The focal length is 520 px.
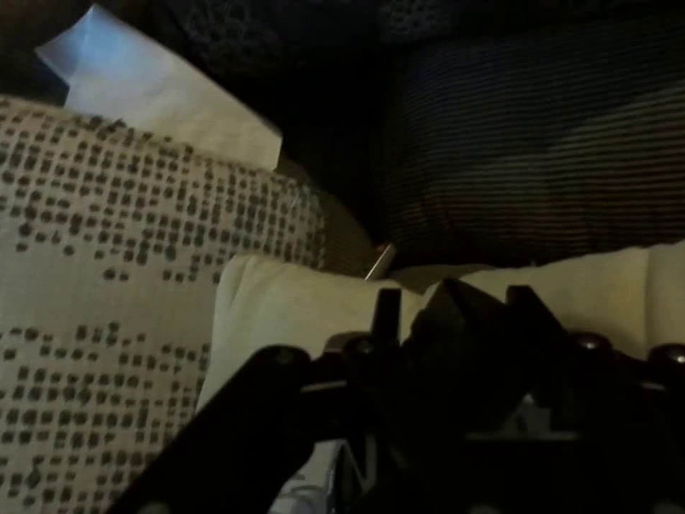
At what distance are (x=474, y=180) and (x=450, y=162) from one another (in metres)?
0.03

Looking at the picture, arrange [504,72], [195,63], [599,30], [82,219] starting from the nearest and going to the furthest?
[82,219] < [599,30] < [504,72] < [195,63]

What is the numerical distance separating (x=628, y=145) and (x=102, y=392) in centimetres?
34.9

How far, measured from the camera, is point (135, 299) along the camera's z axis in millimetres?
270

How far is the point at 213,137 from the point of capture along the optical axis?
451 mm

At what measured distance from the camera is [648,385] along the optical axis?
11.6 centimetres

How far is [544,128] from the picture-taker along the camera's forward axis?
37.7 centimetres

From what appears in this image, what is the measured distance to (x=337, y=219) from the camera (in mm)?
468

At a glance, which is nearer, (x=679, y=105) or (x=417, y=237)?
(x=679, y=105)

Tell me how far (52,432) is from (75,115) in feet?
0.57

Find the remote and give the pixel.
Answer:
[457,349]

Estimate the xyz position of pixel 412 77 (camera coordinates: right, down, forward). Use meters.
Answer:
(0.061, -0.156, 0.453)

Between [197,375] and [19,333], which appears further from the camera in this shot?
[197,375]

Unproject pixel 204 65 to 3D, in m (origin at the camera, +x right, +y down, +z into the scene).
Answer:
(-0.115, -0.161, 0.444)

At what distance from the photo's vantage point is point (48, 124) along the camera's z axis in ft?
0.94

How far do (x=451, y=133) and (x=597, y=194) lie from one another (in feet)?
0.41

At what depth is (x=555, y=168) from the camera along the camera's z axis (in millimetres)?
378

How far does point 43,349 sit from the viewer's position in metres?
0.25
